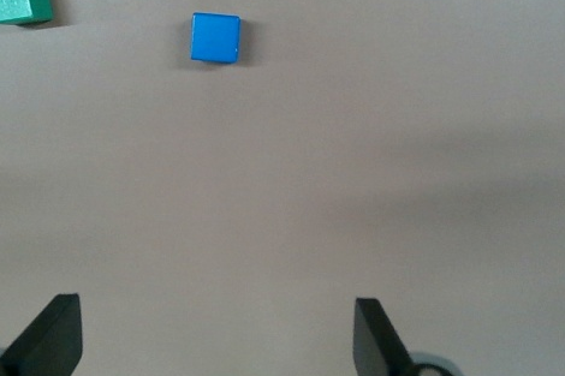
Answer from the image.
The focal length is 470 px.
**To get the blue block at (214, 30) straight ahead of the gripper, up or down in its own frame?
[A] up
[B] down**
A

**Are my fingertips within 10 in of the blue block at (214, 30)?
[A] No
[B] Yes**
A

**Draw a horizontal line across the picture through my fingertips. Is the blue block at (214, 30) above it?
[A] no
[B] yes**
B

